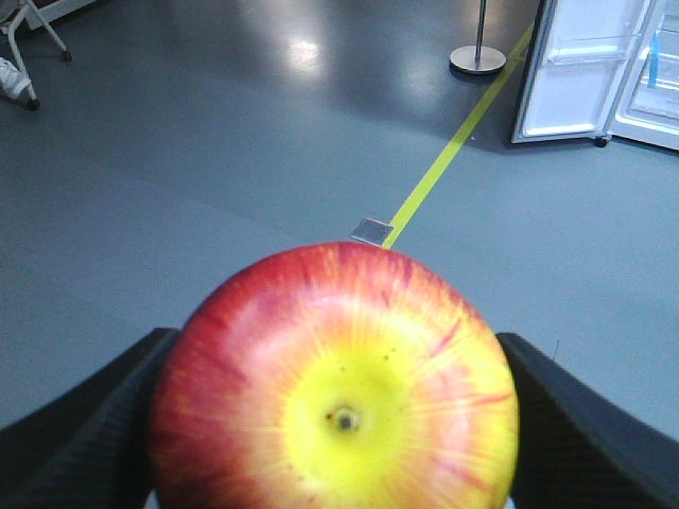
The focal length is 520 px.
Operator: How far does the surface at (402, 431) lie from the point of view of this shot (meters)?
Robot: 0.092
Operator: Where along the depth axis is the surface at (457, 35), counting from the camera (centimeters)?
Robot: 287.9
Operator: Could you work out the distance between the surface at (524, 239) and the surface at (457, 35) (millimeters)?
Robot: 1600
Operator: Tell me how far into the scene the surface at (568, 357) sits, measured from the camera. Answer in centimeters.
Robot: 141.1
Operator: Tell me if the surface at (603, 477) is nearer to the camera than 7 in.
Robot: Yes
